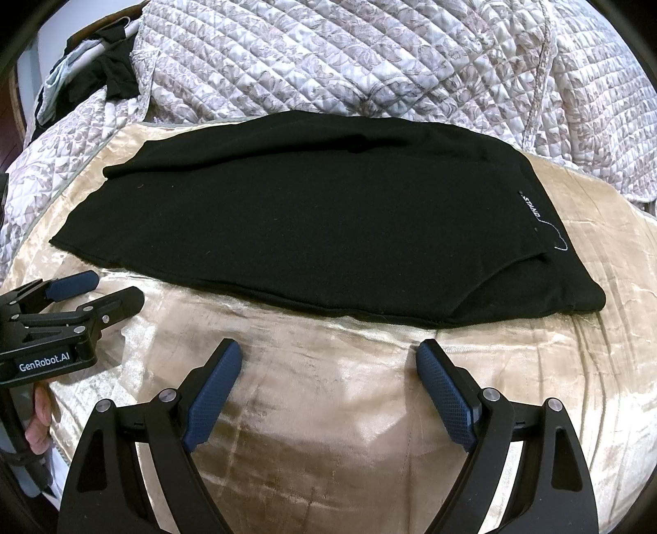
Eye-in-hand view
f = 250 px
Query: Depth reading at the spot at (254, 187) in metres?
Result: 0.200
Query: depth of the spot at (164, 183)
Report lengths in metres.
Result: 0.237
Query: Where along the depth axis is the spot at (343, 138), counting from the camera in metres?
Result: 0.234
Query: How far off is the spot at (149, 362) from whoever took this picture in metres?
Result: 0.108
Query: which is deeper the spot at (384, 272) or the spot at (281, 399)
Result: spot at (384, 272)
